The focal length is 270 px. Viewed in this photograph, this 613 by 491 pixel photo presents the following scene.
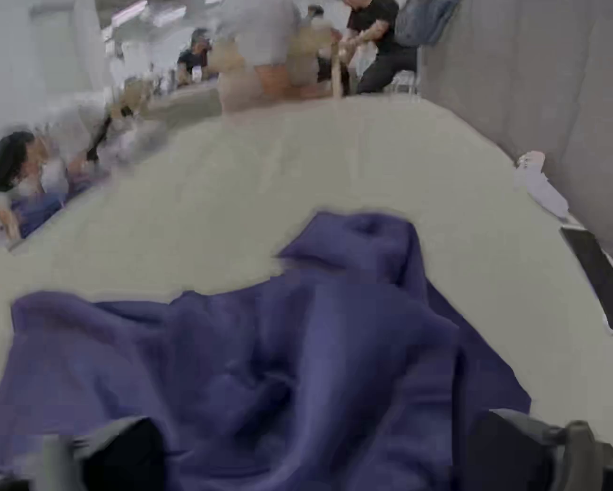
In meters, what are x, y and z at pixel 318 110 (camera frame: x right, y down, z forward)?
(0.029, -0.374, 0.688)

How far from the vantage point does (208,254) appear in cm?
29.0

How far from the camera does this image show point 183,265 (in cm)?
28.3

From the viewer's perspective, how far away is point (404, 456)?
0.390 ft

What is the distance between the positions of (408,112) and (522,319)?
1.966 ft

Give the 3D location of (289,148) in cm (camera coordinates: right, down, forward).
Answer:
(-3.2, -18.0, 48.1)

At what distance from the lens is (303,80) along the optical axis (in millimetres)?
951

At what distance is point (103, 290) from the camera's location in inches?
10.90

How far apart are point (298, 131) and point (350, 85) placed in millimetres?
1101

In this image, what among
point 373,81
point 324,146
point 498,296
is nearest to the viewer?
point 498,296

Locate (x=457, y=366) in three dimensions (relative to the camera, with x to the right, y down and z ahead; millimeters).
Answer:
(107, 82, 155)

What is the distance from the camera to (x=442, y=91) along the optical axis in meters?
0.61

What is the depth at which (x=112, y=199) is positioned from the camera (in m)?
0.48

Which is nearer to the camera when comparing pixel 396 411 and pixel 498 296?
pixel 396 411

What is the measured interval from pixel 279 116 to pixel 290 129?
150mm

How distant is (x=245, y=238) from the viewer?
0.30m

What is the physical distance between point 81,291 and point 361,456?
0.39 m

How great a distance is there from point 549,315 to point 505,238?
10.4 centimetres

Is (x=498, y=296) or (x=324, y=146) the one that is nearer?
(x=498, y=296)

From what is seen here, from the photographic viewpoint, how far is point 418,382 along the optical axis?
14.5cm

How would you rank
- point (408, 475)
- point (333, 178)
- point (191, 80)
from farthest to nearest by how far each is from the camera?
point (191, 80)
point (333, 178)
point (408, 475)

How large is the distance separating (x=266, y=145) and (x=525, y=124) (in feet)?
1.59

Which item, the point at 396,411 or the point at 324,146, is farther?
the point at 324,146
